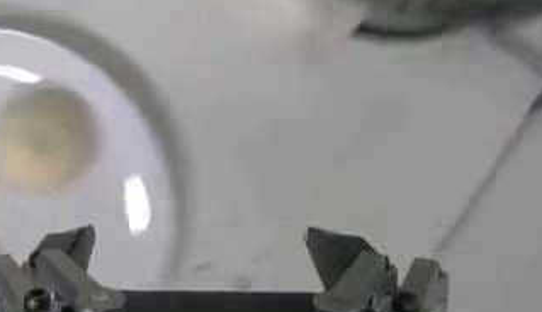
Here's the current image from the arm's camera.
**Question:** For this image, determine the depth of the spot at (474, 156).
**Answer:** 596mm

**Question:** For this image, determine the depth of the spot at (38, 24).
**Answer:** 437mm

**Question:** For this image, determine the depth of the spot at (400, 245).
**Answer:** 580mm

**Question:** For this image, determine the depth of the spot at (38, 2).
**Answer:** 435mm

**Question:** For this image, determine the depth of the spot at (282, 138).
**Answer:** 525mm

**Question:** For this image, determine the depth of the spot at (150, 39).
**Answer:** 471mm

